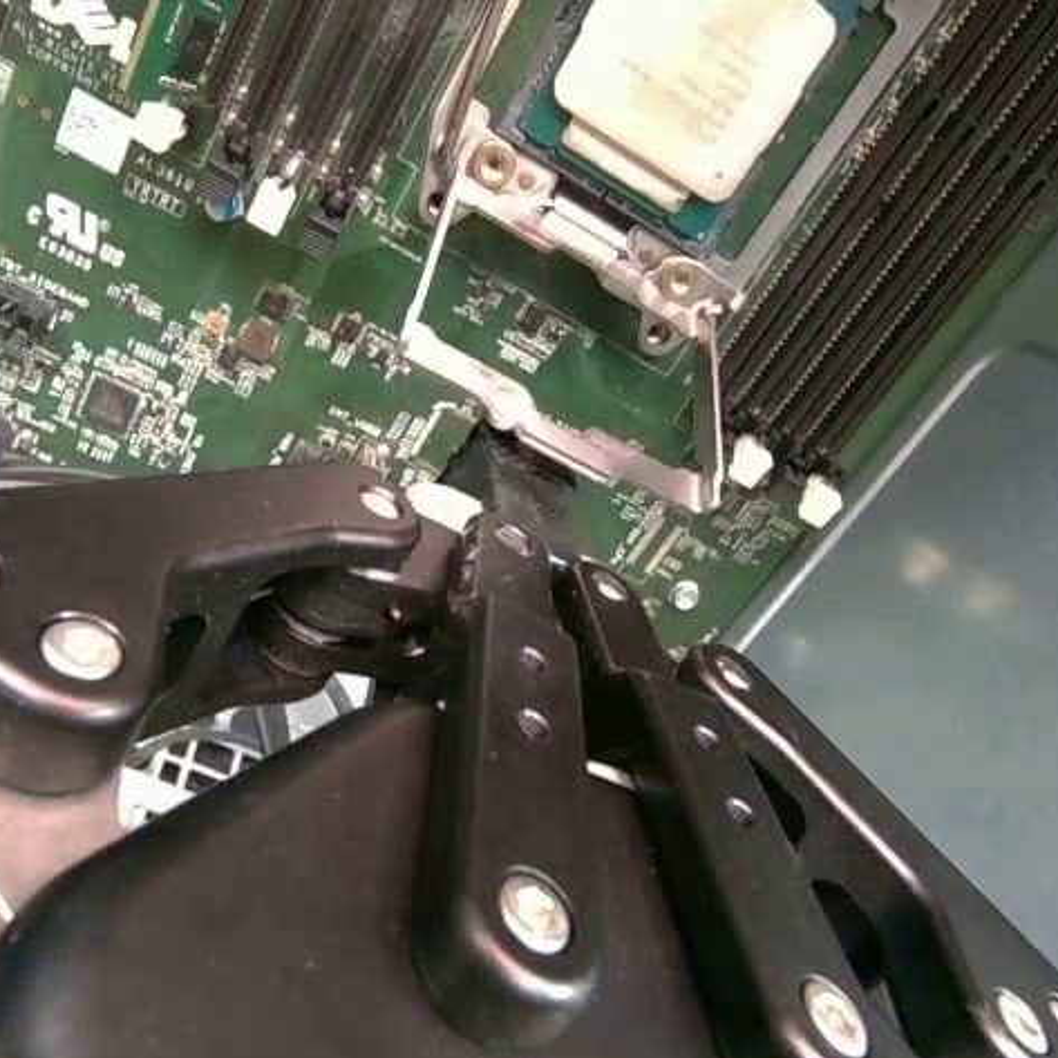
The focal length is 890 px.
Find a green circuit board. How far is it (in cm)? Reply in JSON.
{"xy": [157, 285], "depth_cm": 18.9}
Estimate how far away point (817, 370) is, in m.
0.201
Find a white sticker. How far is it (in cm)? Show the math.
Position in the image: (97, 133)
Edge pixels: (62, 115), (128, 148)
Span in pixels = sqrt((128 - 62)^2 + (148 - 115)^2) = 74 px
Real span: about 1.4 cm
Depth = focal length * real span / span in pixels = 890 * 1.4 / 74 = 16.8 cm
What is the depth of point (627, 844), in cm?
8.3
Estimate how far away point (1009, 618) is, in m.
0.163
